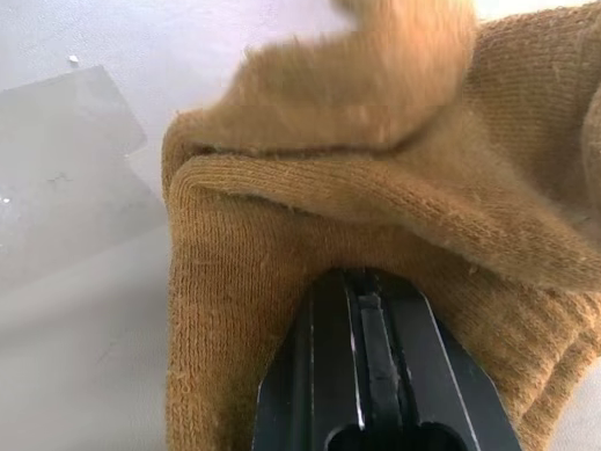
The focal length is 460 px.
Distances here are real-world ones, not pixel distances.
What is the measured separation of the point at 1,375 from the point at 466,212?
0.092 meters

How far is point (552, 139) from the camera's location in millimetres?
78

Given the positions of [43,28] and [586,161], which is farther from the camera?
[43,28]

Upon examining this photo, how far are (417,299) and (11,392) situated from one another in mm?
79

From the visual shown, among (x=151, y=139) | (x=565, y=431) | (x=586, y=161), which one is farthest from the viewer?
(x=151, y=139)

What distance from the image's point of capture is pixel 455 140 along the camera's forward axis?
8.4cm

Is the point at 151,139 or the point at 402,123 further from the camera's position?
the point at 151,139

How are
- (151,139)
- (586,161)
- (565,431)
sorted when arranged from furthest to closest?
(151,139) > (565,431) > (586,161)

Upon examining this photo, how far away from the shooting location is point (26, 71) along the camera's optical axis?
5.05 inches

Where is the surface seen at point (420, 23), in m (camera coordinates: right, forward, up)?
(0.020, 0.075, 0.033)

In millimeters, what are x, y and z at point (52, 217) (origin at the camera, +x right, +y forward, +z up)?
(-58, 107, 2)

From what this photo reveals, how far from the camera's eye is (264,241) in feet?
0.288

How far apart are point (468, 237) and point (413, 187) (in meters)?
0.012

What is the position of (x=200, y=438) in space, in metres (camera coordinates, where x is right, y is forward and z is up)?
(-0.016, 0.070, -0.033)

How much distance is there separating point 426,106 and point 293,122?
24 mm

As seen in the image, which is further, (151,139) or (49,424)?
(151,139)

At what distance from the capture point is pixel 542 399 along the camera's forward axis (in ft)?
0.278

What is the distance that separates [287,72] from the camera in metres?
0.075

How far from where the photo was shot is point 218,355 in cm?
7.9

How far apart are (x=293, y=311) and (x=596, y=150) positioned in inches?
2.27

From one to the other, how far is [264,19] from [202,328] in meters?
0.111

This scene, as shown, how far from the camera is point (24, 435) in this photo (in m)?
0.083

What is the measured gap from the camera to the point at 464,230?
0.240 ft
